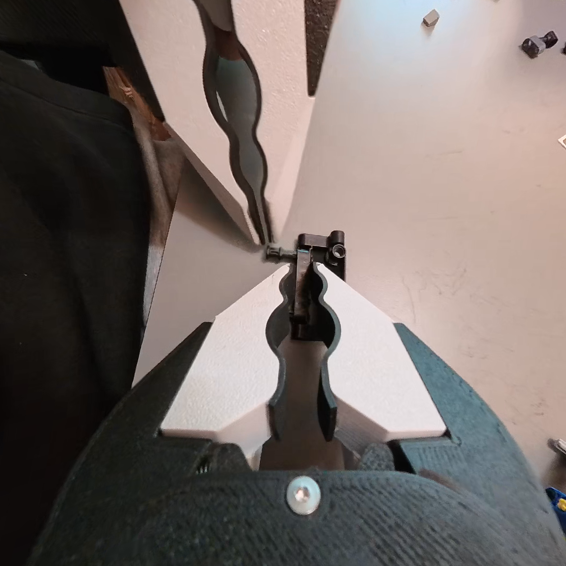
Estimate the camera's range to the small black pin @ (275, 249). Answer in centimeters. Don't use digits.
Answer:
sixteen centimetres
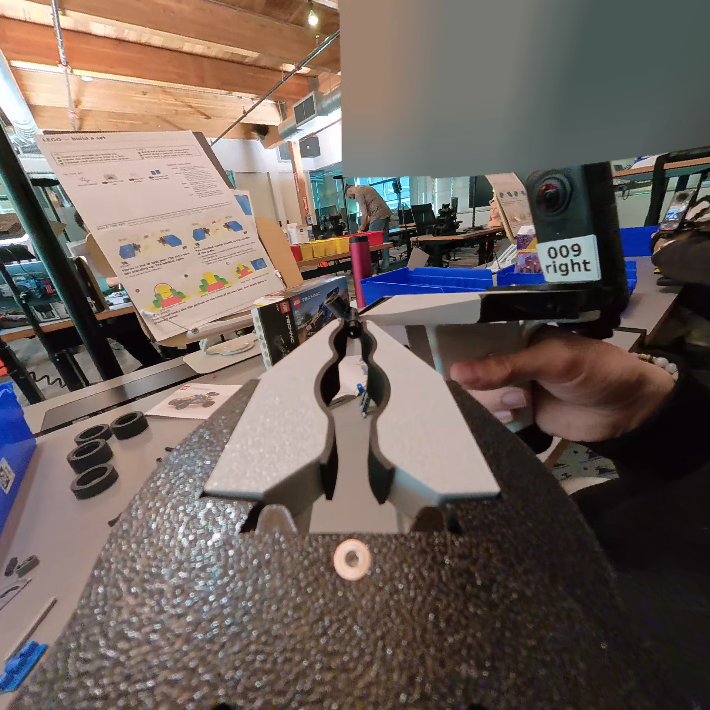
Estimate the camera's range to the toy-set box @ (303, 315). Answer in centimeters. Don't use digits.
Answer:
sixty centimetres
